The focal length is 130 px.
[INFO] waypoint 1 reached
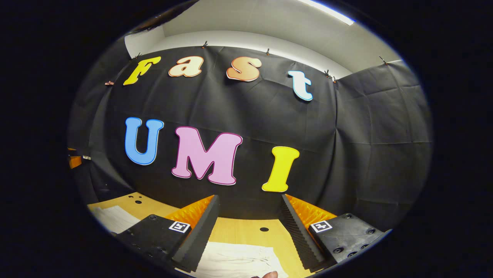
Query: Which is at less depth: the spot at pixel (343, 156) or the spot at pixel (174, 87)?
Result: spot at pixel (174, 87)
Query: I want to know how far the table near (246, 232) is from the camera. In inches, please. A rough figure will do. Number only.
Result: 20
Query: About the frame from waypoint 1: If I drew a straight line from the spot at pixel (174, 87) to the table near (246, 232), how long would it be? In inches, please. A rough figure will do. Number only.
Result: 41
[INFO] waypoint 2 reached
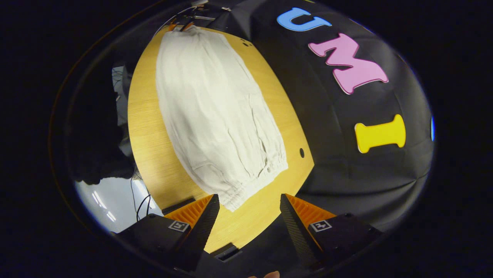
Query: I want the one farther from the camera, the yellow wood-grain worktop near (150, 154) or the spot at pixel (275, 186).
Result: spot at pixel (275, 186)
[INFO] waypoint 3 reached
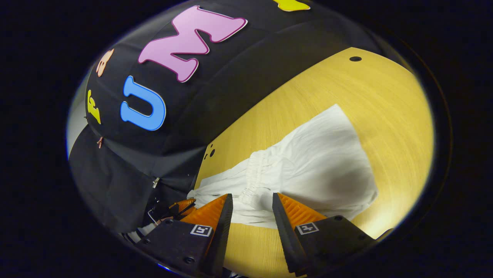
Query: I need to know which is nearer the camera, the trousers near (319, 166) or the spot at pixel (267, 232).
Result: trousers near (319, 166)
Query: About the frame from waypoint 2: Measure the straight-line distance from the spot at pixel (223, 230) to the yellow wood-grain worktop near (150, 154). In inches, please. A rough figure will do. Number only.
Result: 10
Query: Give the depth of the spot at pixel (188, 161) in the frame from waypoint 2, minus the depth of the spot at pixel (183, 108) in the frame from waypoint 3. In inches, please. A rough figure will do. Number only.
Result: -11
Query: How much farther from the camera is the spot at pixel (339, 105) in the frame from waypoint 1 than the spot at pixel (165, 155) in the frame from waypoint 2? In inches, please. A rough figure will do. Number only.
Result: 24
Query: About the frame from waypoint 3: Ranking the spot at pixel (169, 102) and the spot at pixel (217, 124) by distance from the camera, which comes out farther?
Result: spot at pixel (217, 124)
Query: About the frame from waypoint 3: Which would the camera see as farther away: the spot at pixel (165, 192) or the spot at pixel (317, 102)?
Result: spot at pixel (165, 192)
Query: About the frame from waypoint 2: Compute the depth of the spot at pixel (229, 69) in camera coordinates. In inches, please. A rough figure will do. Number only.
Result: 14
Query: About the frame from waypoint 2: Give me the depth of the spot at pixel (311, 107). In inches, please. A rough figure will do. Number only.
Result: 21
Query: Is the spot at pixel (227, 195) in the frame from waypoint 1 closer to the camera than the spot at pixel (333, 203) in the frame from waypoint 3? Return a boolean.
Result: false
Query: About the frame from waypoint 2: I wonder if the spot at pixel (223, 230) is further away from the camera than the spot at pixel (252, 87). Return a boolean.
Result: false
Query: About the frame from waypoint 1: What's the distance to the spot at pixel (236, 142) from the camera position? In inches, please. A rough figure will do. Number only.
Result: 25
